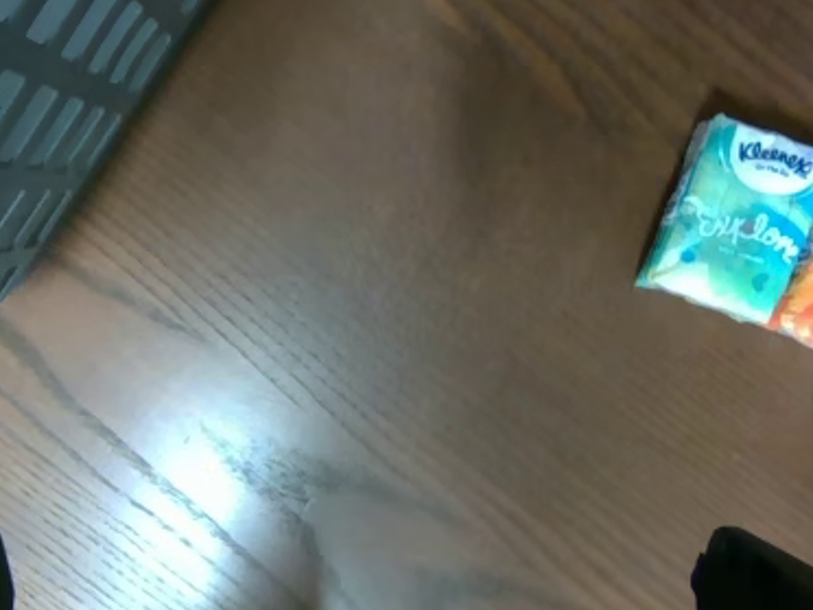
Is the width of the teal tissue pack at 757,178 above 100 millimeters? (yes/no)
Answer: No
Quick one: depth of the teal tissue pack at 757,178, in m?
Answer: Approximately 0.281 meters
